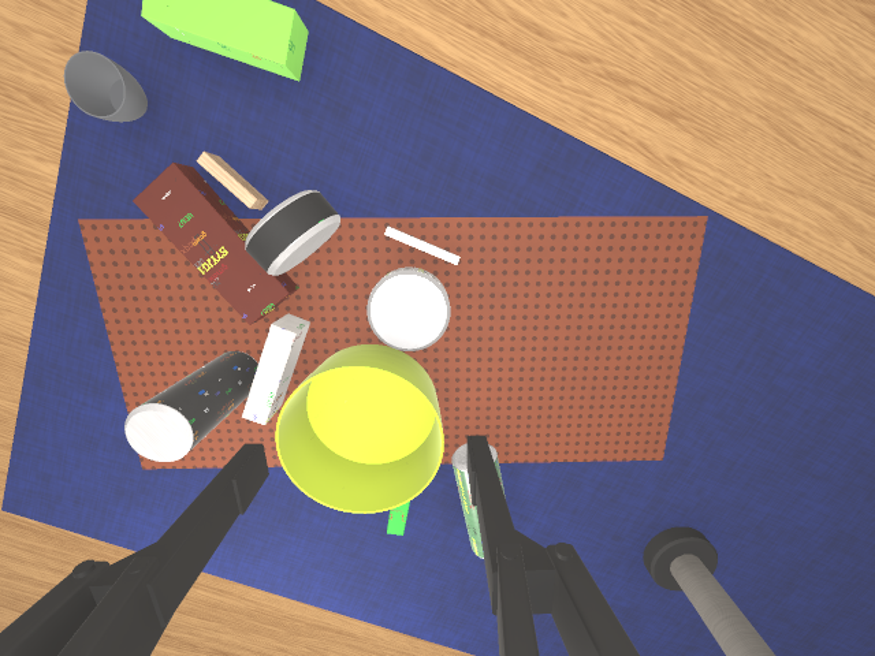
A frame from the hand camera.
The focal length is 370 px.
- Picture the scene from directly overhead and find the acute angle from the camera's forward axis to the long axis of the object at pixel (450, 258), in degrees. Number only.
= 63
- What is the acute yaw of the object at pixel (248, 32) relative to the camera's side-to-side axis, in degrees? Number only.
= 17
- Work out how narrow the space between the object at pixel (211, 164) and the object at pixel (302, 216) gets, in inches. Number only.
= 1.2
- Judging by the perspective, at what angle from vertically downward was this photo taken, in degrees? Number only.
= 16
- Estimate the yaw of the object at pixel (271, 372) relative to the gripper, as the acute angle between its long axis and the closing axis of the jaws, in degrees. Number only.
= 65
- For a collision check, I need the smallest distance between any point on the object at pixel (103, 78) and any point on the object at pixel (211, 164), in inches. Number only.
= 2.5
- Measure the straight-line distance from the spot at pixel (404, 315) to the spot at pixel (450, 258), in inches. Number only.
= 2.9
